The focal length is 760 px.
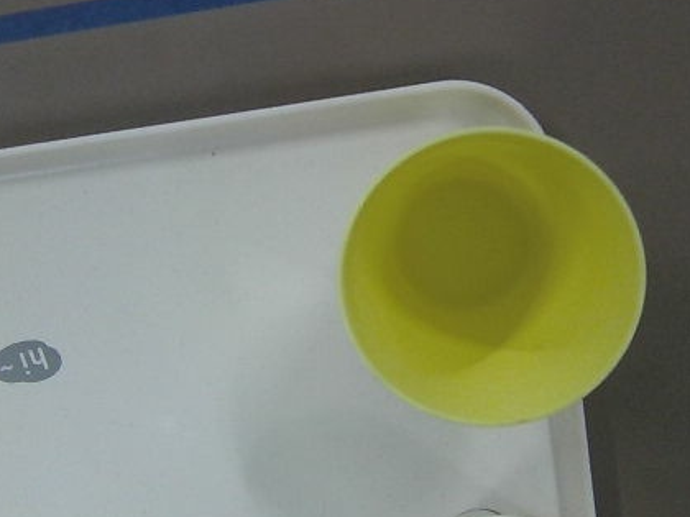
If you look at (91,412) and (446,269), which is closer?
(446,269)

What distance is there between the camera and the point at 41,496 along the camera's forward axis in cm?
29.7

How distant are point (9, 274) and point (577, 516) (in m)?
0.23

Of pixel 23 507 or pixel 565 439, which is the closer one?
pixel 565 439

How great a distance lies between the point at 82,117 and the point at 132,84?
0.072 feet

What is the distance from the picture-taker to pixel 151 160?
277 mm

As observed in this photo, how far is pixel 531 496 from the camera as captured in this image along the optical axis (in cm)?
28.3

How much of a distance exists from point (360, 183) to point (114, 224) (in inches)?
3.61

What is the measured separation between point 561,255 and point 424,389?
0.07 m

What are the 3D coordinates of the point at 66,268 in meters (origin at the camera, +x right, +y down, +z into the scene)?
(-0.103, 0.004, 0.285)

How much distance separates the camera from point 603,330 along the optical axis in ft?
0.67

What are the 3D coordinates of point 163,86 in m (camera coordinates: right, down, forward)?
(-0.065, -0.062, 0.275)

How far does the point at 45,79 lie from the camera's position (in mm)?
278

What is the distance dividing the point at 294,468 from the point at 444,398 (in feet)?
0.33

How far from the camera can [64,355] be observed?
28.9 centimetres

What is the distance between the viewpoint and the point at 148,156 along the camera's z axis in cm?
27.7

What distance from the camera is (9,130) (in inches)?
11.07

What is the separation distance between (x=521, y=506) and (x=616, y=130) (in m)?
0.14

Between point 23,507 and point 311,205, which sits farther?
point 23,507

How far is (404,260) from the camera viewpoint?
10.63 inches

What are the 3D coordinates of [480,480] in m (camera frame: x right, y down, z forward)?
(0.051, 0.083, 0.284)
